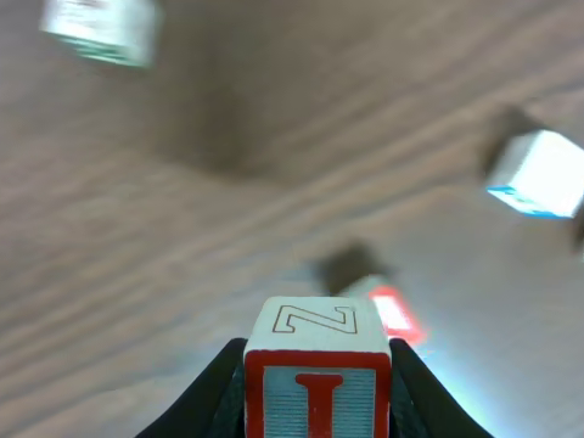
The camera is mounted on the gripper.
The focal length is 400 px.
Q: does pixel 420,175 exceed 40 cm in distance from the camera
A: no
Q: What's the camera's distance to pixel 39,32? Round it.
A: 20 cm
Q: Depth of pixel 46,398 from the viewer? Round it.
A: 21 cm
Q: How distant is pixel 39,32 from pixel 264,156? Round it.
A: 13 cm
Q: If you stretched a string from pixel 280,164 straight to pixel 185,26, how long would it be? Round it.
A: 8 cm
